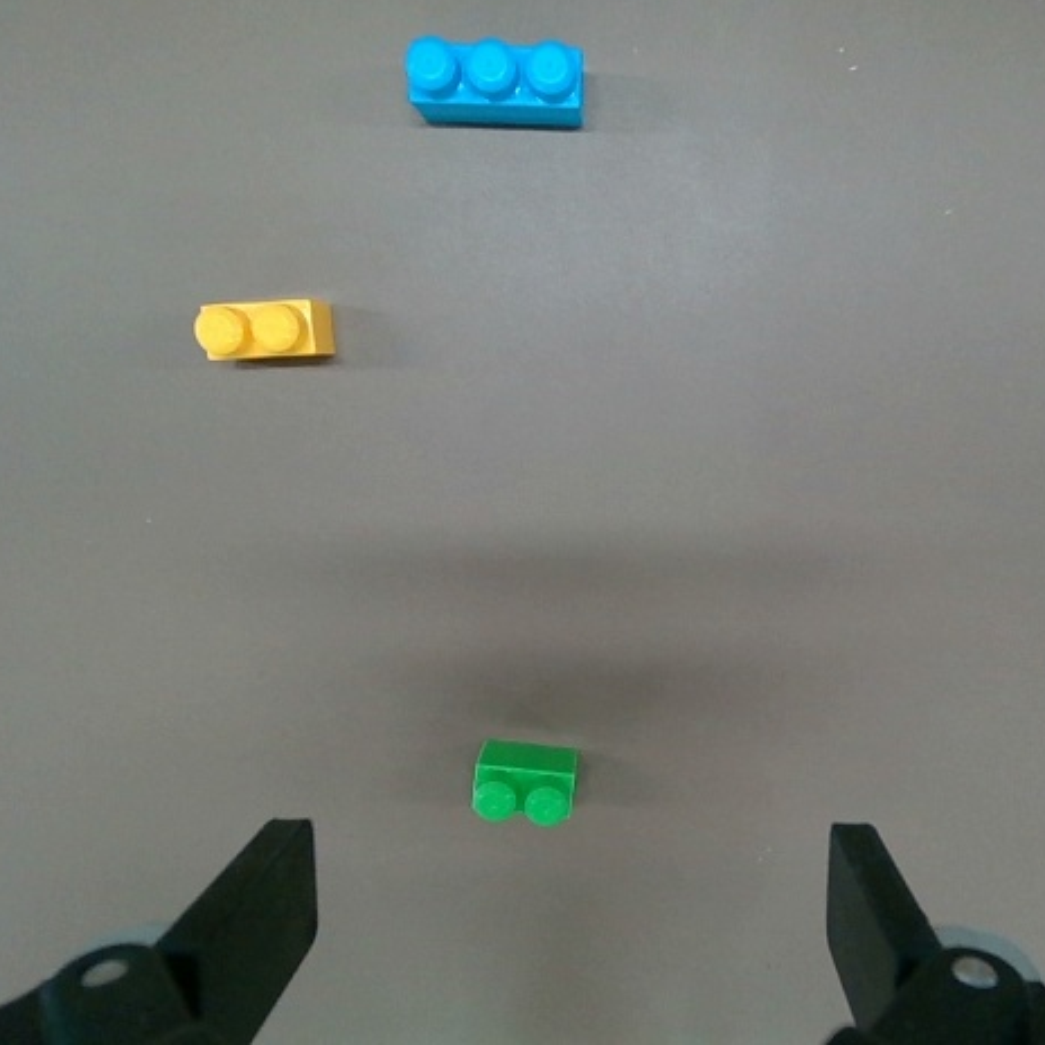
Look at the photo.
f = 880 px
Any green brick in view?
yes
